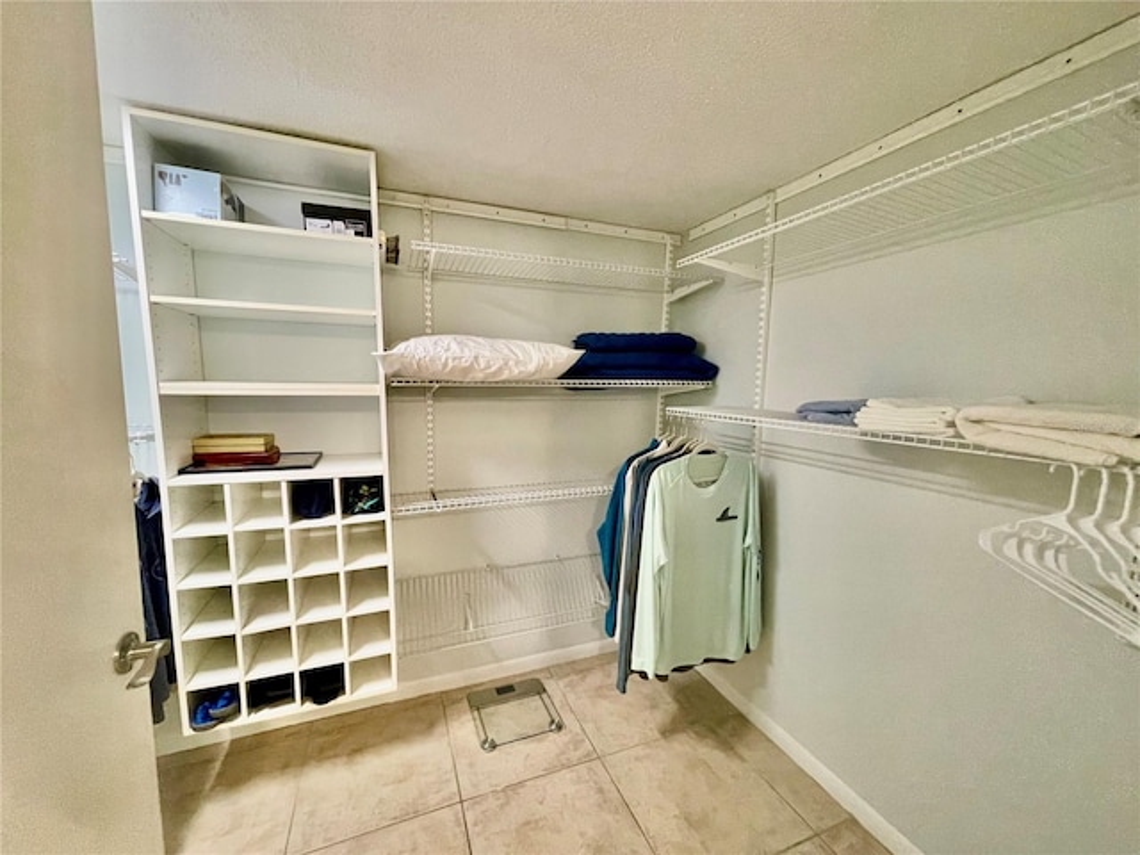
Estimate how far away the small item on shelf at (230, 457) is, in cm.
144.5
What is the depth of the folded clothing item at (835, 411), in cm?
123.1
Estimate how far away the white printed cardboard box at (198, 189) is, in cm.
129.9
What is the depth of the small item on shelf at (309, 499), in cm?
148.1
